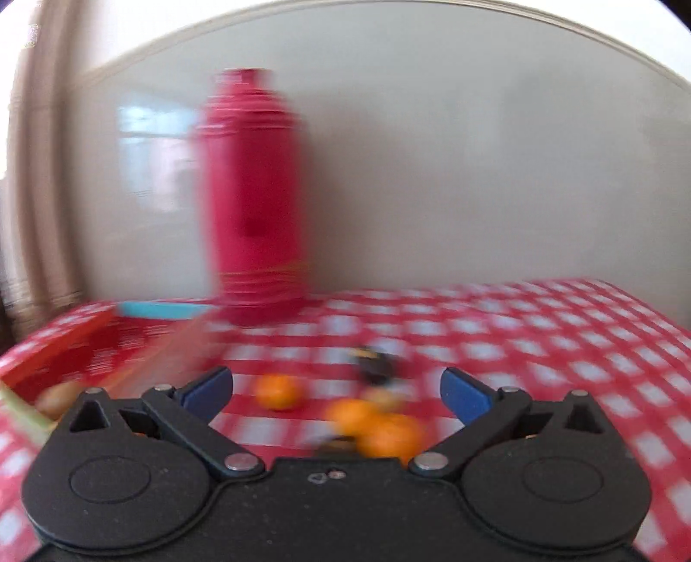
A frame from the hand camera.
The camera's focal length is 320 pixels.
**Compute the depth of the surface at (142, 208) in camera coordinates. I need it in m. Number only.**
0.547

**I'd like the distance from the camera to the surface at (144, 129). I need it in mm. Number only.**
496

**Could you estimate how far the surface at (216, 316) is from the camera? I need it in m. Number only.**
0.460

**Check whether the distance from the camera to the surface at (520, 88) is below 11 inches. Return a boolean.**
false

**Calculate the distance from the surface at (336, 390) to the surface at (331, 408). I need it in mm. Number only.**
27

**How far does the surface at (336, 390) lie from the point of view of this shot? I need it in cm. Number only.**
29.0

